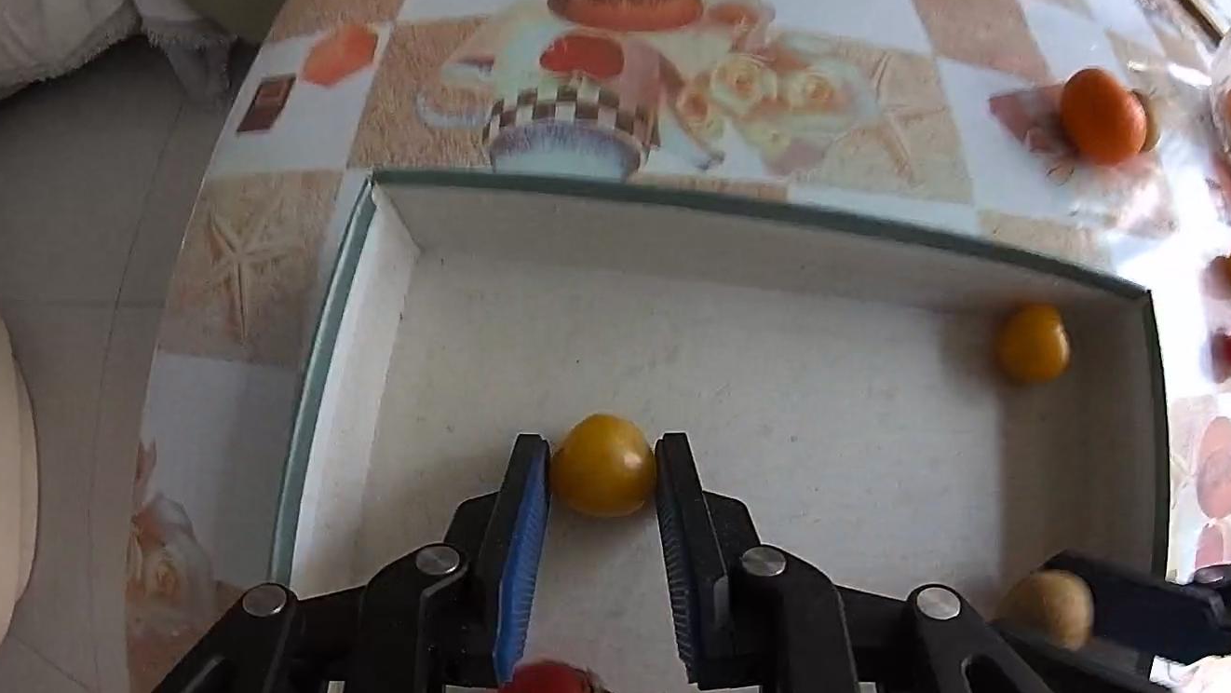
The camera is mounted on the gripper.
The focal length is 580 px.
[request] depth of the white tray near (818, 350)
Options: 6.8 centimetres | 13.7 centimetres
[reply] 13.7 centimetres
[request] Judging by the image, how wide do you think the small round yellow tomato near (605, 459) is?
[reply] 2.1 centimetres
[request] How far back from the lens is the small round yellow tomato near (605, 459)?
Options: 11.1 centimetres | 1.8 centimetres | 6.0 centimetres | 3.3 centimetres
[reply] 11.1 centimetres
